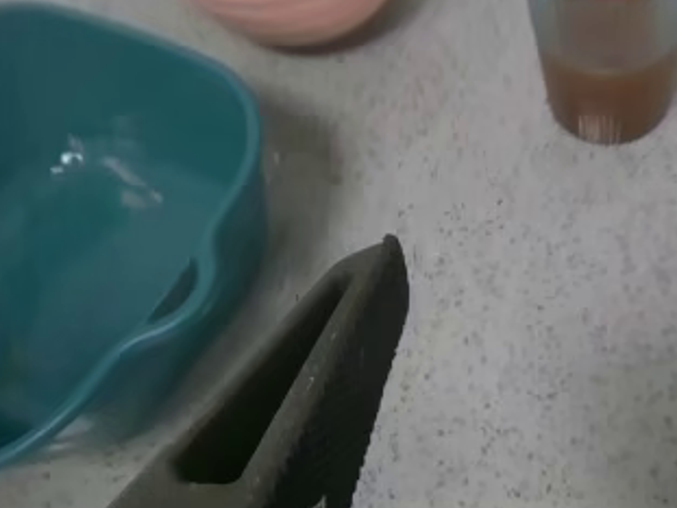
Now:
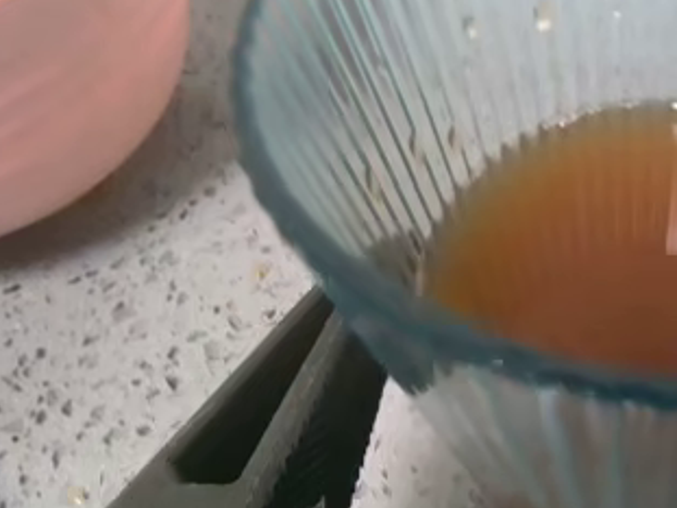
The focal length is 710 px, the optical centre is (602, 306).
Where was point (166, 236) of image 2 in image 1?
[400, 37]
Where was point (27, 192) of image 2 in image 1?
[364, 13]
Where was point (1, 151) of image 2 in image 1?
out of view
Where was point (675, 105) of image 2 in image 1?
out of view
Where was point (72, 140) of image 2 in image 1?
out of view
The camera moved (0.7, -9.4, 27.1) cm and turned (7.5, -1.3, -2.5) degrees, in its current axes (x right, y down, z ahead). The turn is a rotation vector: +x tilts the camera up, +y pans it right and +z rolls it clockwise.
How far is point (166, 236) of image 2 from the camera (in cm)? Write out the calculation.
In image 1: (400, 37)
Lens distortion: small
Without the rotation = (400, 37) rotated by (-7.5, 1.3, 2.5) degrees = (434, 132)
Shift in x = 434 - 166 = 268 px
Pixels from centre = 434 - 602 = -168 px
Depth = (focal length * move right - pixels from centre * move ahead) / shift = (710 * 0.7 - (-168) * 27.1) / 268 = (497 - (-4552.8)) / 268 = 5049.8 / 268 = 18.8 cm
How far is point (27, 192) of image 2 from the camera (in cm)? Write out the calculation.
In image 1: (364, 13)
Lens distortion: too large to triangulate
Estimated depth ≈ 15.6 cm
